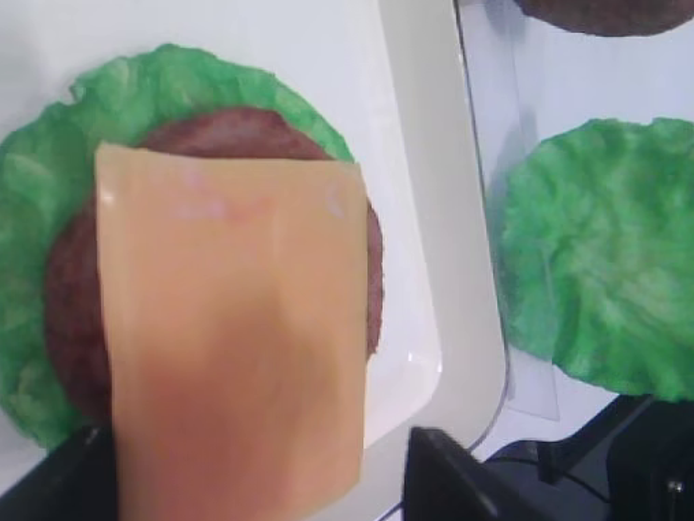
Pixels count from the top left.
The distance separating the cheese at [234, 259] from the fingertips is 3.8 cm.
